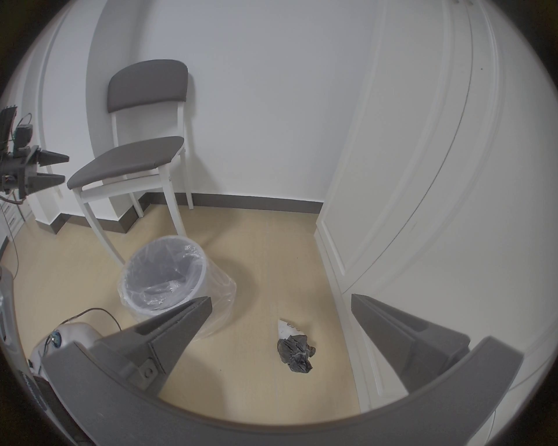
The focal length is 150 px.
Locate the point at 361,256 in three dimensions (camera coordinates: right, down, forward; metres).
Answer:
(0.248, 0.096, 0.411)

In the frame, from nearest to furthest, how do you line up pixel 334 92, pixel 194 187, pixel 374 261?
pixel 374 261 < pixel 334 92 < pixel 194 187

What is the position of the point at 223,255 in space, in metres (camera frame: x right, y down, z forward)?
(-0.249, 0.141, 0.649)

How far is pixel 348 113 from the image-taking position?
23.65 inches

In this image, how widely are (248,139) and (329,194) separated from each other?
47.0 cm

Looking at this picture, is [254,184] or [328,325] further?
[254,184]

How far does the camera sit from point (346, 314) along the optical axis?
1.503ft

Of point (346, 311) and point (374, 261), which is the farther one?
point (346, 311)

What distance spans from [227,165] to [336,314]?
865 mm

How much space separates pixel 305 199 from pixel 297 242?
301mm

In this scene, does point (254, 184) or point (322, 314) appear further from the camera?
point (254, 184)

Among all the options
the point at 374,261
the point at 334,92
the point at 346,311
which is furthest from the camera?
the point at 334,92

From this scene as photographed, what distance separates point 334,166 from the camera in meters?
0.801

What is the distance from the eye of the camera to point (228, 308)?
36.6cm

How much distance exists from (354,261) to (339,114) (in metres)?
0.684

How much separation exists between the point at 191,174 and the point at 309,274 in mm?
818

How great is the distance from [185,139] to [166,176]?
1.380 ft

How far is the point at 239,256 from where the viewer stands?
659 mm

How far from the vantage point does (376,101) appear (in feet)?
1.049

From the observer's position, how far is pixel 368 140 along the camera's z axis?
380 mm

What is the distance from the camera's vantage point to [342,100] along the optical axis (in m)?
0.559

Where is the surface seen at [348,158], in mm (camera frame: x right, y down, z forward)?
(256, -243, 494)

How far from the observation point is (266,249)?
0.717m
